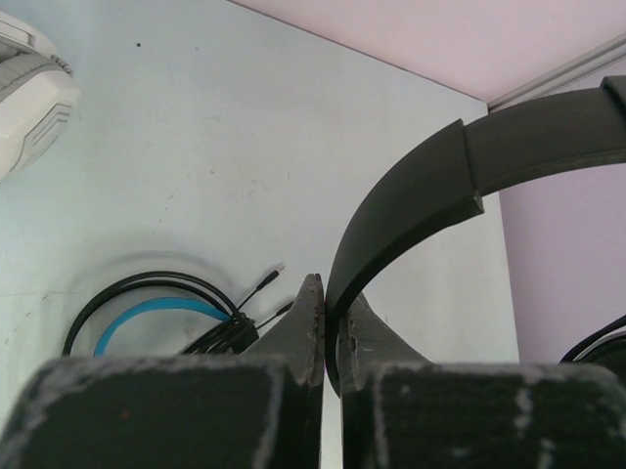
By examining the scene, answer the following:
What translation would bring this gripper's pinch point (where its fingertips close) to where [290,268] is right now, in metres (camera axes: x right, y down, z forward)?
(-0.035, 0.026, 0.398)

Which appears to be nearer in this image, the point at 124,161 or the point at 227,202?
the point at 124,161

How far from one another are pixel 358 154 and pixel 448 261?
241 mm

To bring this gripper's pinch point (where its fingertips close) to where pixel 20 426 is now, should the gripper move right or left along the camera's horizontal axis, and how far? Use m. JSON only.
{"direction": "left", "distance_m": 0.029}

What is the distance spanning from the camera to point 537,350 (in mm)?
779

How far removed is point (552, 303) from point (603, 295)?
9.3 centimetres

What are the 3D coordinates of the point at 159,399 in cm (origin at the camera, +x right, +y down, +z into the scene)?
(-1.2, 1.3, 3.3)

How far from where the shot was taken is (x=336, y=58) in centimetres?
66.1

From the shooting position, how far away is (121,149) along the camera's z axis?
18.39 inches

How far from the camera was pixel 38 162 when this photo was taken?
0.424m

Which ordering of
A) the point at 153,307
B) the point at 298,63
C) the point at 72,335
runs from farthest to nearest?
the point at 298,63 → the point at 153,307 → the point at 72,335

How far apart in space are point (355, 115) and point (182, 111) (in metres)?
0.269

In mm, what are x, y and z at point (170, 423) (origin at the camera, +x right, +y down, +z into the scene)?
(-11, 14, 32)

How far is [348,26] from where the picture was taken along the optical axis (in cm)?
63.8

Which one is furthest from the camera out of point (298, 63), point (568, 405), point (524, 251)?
point (524, 251)

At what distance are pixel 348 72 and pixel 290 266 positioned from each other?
335mm

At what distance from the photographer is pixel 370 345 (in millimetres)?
85

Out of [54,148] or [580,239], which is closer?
[54,148]

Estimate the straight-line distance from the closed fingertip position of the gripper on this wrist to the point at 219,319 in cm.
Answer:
33.9

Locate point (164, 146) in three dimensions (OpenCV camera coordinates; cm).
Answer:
(-16.9, -10.1, 49.2)

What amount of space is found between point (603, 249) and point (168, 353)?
27.69 inches

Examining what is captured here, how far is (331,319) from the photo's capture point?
10.6 centimetres

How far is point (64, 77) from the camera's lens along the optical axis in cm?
37.6

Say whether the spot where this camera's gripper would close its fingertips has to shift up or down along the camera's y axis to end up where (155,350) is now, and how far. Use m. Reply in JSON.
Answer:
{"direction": "down", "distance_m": 0.102}

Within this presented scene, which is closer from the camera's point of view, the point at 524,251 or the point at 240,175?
the point at 240,175

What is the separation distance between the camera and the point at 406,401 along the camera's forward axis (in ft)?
0.105

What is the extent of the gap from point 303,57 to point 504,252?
0.520m
